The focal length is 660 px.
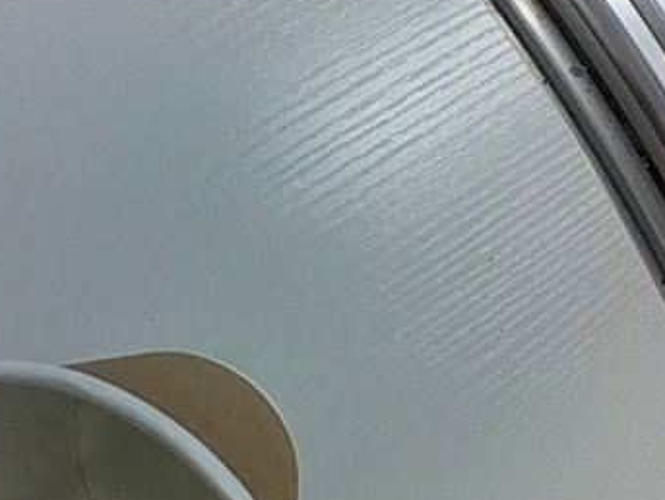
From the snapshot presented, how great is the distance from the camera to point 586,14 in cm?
20.6

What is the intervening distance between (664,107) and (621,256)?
0.174 ft

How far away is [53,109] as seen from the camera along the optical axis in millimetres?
189

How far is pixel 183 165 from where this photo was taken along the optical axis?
0.193 metres

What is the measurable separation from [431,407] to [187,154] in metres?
0.107

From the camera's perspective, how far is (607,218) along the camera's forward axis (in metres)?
0.206

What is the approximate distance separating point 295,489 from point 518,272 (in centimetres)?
9.7

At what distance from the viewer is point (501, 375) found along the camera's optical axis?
0.201m

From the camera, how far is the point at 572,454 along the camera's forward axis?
203mm

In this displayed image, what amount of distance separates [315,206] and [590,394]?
0.359 ft

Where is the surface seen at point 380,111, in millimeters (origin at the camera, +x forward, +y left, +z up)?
(200, -15, 42)

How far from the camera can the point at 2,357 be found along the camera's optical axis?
18.6 cm

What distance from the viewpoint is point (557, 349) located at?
0.204m

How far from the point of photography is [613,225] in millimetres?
206

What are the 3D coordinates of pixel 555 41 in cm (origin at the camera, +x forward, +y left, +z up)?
(21.7, -7.9, 7.3)

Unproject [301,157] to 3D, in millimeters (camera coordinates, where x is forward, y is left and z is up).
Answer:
(197, 9, 28)

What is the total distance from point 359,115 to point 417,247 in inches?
1.72

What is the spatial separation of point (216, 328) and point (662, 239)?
155 mm
